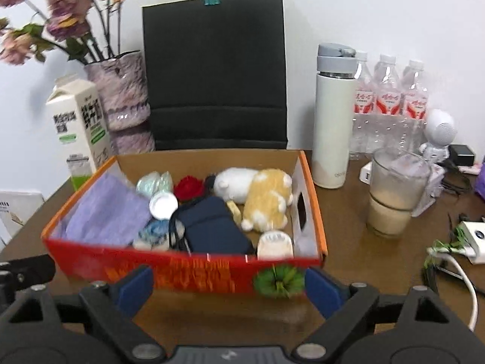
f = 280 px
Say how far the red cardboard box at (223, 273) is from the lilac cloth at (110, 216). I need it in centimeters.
19.0cm.
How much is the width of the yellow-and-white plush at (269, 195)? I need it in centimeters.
5.6cm.
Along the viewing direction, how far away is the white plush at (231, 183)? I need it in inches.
16.0in.
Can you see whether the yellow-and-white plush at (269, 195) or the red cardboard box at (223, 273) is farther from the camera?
The yellow-and-white plush.
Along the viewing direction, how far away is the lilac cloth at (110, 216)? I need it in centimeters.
35.8cm.
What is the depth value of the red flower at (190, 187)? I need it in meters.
0.426m.
